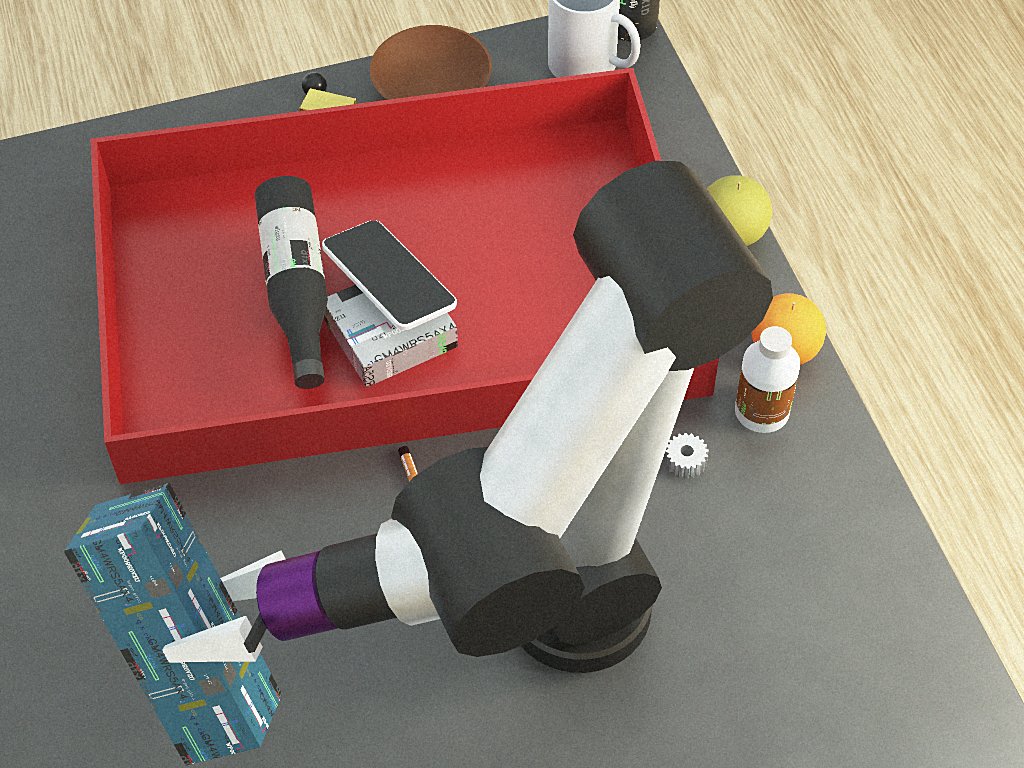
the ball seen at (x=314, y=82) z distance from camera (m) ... 1.98
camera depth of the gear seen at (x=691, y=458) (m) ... 1.68
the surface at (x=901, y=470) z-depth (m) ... 2.54
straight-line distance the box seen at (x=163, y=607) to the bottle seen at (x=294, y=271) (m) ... 0.53
